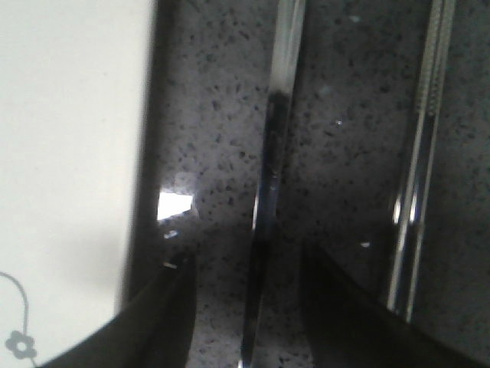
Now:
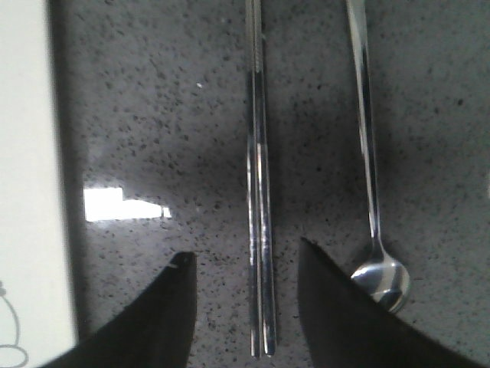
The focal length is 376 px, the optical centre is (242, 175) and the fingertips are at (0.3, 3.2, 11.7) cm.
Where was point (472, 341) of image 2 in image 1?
out of view
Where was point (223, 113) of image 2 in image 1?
[363, 167]
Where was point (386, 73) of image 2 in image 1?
out of view
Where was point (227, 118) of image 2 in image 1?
[368, 174]
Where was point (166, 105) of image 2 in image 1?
[287, 143]
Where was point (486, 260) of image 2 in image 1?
out of view
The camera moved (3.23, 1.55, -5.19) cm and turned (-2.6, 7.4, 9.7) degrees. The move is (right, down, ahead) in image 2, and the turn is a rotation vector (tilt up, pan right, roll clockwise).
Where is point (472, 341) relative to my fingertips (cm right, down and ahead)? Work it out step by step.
Same point in image 1: out of view, so can't triangulate
Depth ≈ 21.7 cm
Right of the camera ≈ 13.1 cm
Down from the camera ≈ 9.5 cm
Offset = (right, down, depth) − fingertips = (13.1, 9.5, 21.7) − (0.3, 3.2, 11.7) = (12.8, 6.3, 10.0) cm
Between the fingers? no
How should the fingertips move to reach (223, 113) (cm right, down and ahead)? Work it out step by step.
Same point in image 1: (363, 167)
Lens distortion: small
Corrected for the turn = (363, 167) rotated by (2.6, -7.4, -9.7) degrees = (307, 135)
Shift in x = 307 − 223 = 84 px
Pixels from centre = 307 − 242 = 65 px
Depth = (focal length × move right − pixels from centre × move ahead) / shift = (376 × 3.23 − 65 × (-5.19)) / 84 = (1214.48 − (-337.35)) / 84 = 1551.83 / 84 = 18.5 cm
Right of the camera = (x − centre x) × depth / focal length = (223 − 242) × 18.5 / 376 = -0.9 cm
Down from the camera = (y − centre y) × depth / focal length = (113 − 175) × 18.5 / 376 = -3.1 cm
Offset = (right, down, depth) − fingertips = (-0.9, -3.1, 18.5) − (0.3, 3.2, 11.7) = (-1.2, -6.3, 6.8) cm
Between the fingers? no
